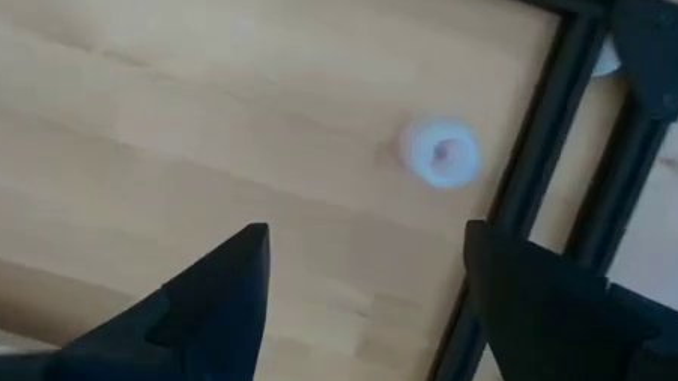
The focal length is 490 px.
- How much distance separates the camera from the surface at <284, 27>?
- ~11.1 inches.
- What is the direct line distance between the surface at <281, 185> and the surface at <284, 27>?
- ~3.7 inches.
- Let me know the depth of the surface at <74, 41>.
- ~11.0 inches.
